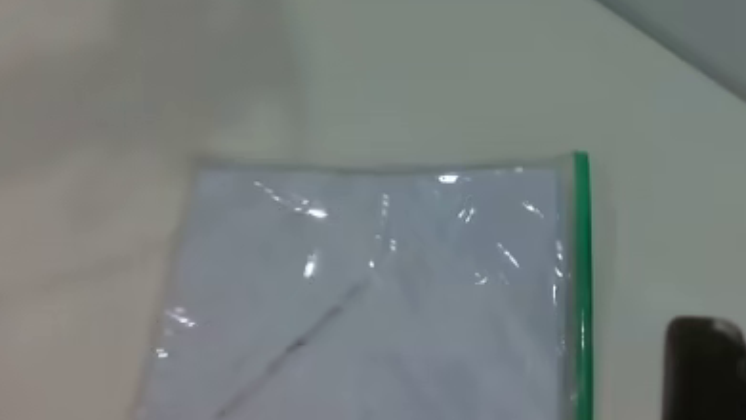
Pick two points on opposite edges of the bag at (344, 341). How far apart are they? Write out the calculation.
Actual size ≈ 23.2 cm
Endpoints: (155, 341), (588, 341)
Size in the image = 588 - 155 = 433 px
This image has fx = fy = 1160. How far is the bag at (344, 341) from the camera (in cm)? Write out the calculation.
Distance from the camera = focal length × actual size / size in the image = 1160 × 23.2 / 433 = 62.2 cm
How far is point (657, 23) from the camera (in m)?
0.766
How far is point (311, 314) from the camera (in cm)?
63.6
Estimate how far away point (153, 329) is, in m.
0.625
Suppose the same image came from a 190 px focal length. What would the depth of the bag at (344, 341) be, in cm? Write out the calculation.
Distance from the camera = focal length × actual size / size in the image = 190 × 23.2 / 433 = 10.2 cm
